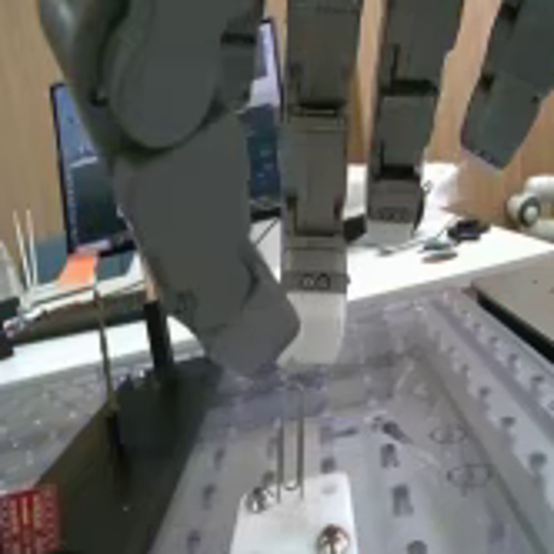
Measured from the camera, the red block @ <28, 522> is 15.9 centimeters away.
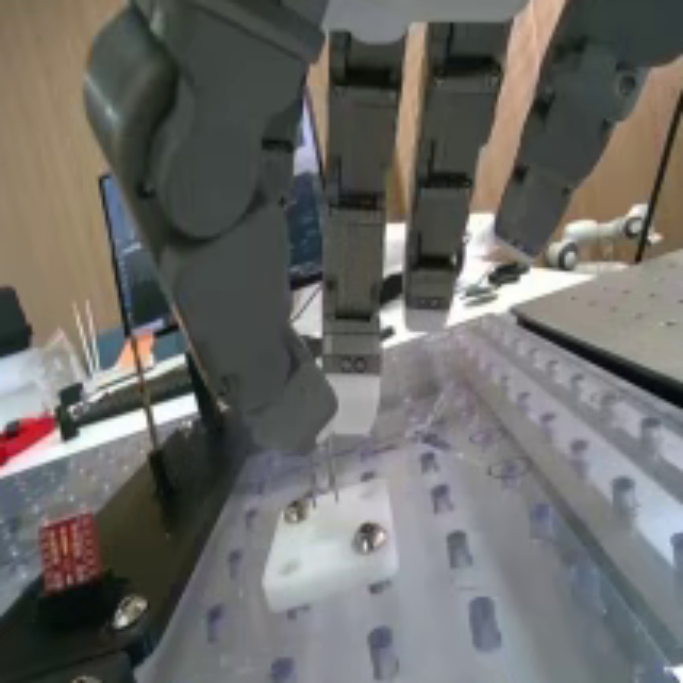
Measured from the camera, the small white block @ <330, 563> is 12.4 centimeters away.
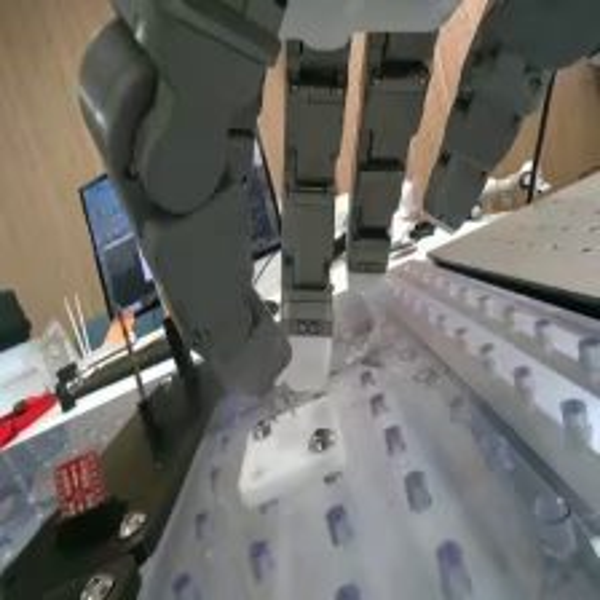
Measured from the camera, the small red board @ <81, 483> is 14.7 centimeters away.
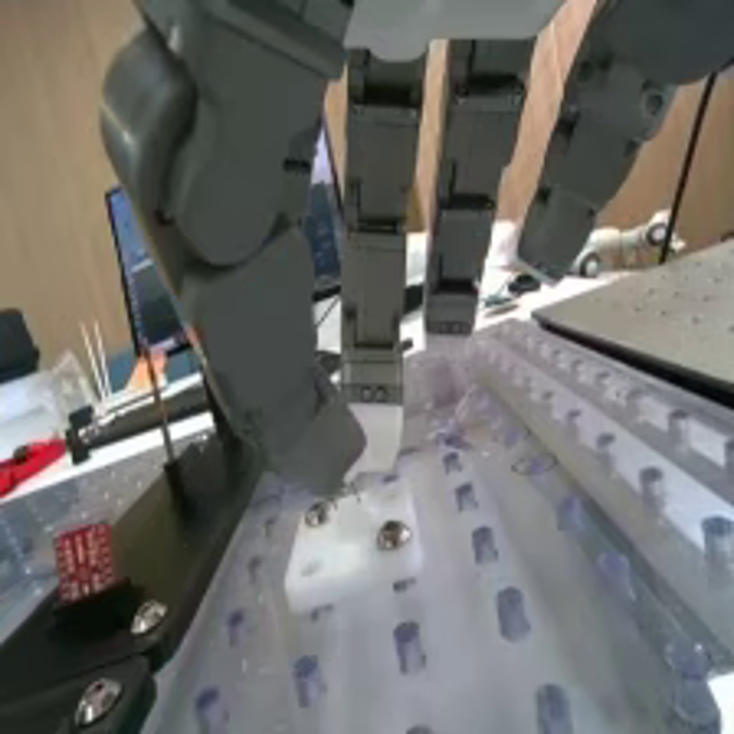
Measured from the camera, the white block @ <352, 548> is 13.0 centimeters away.
